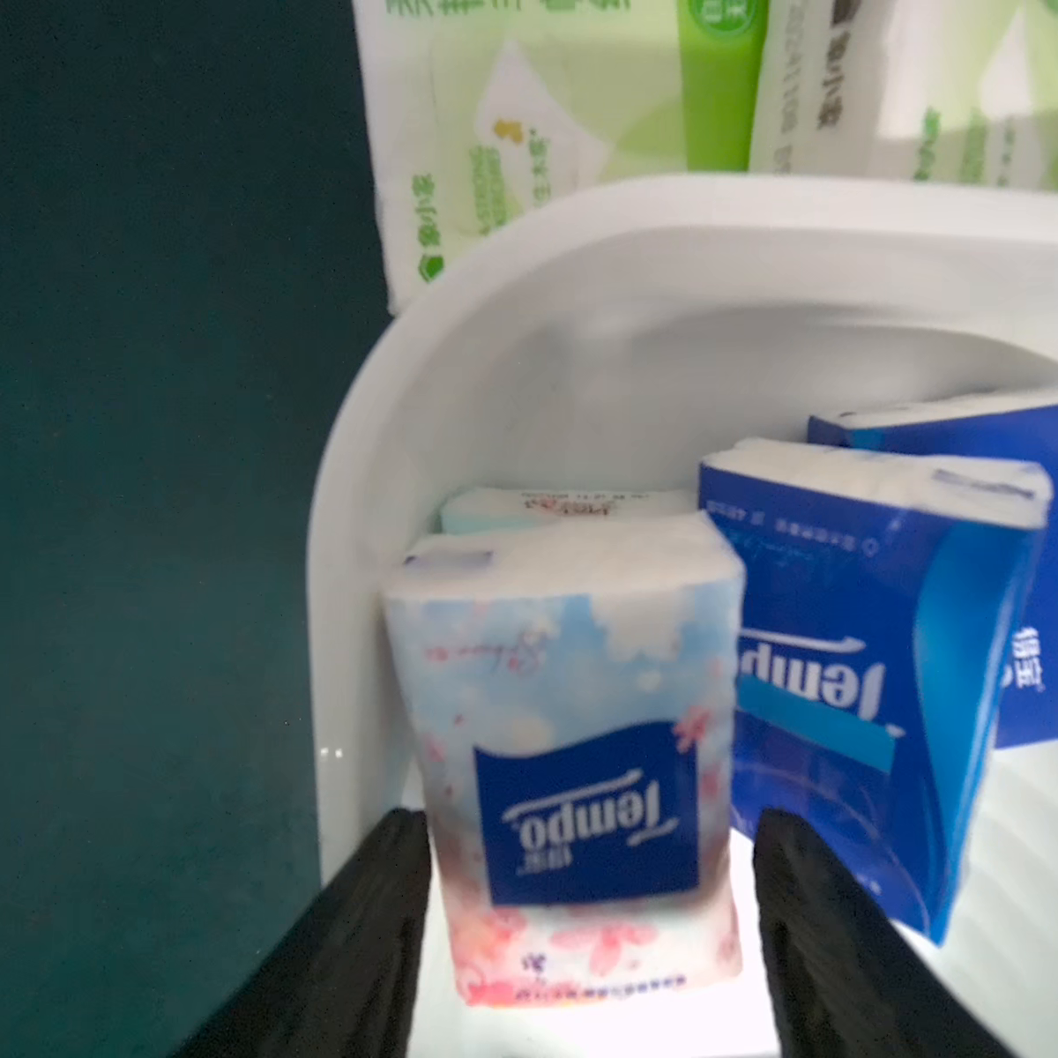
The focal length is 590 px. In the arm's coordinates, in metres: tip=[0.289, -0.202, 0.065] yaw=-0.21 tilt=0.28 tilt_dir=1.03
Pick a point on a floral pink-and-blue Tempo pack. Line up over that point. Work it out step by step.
Floral pink-and-blue Tempo pack: at (562, 715)
Spot straight below the gripper: (597, 850)
Gap right in the picture ≈ -0.005 m
Gap up in the picture ≈ 0.025 m
Picture right, in the arm's axes = (cos(yaw), sin(yaw)) = (cos(-0.21), sin(-0.21)) = (0.978, -0.208)
Picture up, in the arm's axes = (-sin(yaw), cos(yaw)) = (0.208, 0.978)
Move = gap right × picture right + gap up × picture up = -0.005 × (0.978, -0.208) + 0.025 × (0.208, 0.978) = (0.000, 0.025) m
New position = tip + move = (0.289, -0.202) + (0.000, 0.025) = (0.289, -0.177) m
Distance to move = √(0.000² + 0.025²) = 0.025 m
Lined up before moving (within 0.02 m)? 0.025 ≥ 0.02, so no
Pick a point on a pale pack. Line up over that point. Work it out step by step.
Pale pack: at (562, 503)
Spot straight below the gripper: (597, 850)
Gap right in the picture ≈ -0.003 m
Gap up in the picture ≈ 0.048 m
Picture right, in the arm's axes = (cos(yaw), sin(yaw)) = (cos(-0.21), sin(-0.21)) = (0.978, -0.208)
Picture up, in the arm's axes = (-sin(yaw), cos(yaw)) = (0.208, 0.978)
Move = gap right × picture right + gap up × picture up = -0.003 × (0.978, -0.208) + 0.048 × (0.208, 0.978) = (0.007, 0.048) m
New position = tip + move = (0.289, -0.202) + (0.007, 0.048) = (0.296, -0.154) m
Distance to move = √(0.007² + 0.048²) = 0.049 m
Lined up before moving (within 0.02 m)? 0.049 ≥ 0.02, so no
